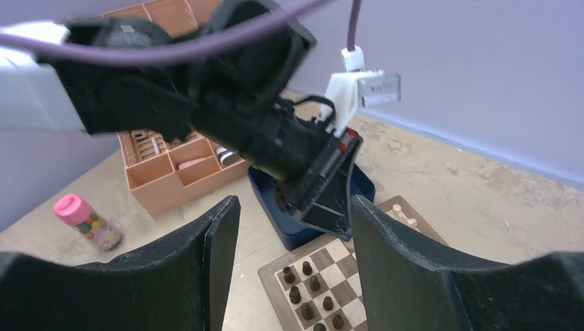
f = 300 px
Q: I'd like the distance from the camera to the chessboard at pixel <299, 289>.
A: 17.7 inches, roughly.
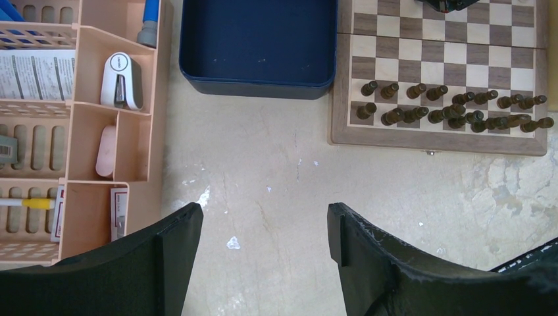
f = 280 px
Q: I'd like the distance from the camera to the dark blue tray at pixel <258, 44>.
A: 15.1 inches, roughly.
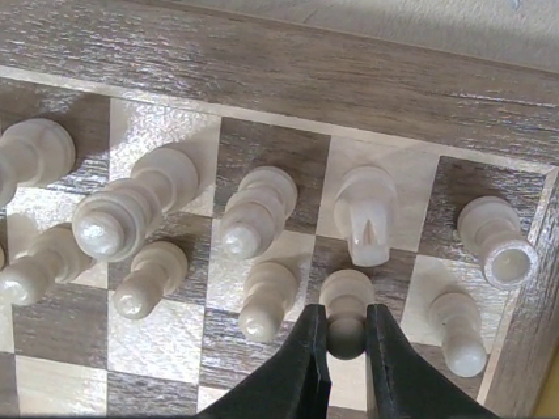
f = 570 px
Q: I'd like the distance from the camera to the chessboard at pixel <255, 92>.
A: 6.0 inches, roughly.
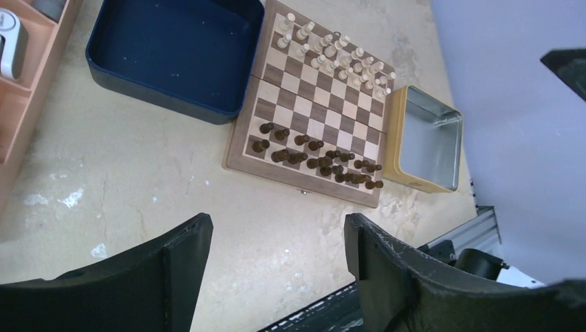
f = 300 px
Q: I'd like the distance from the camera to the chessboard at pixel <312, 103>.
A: 19.4 inches, roughly.
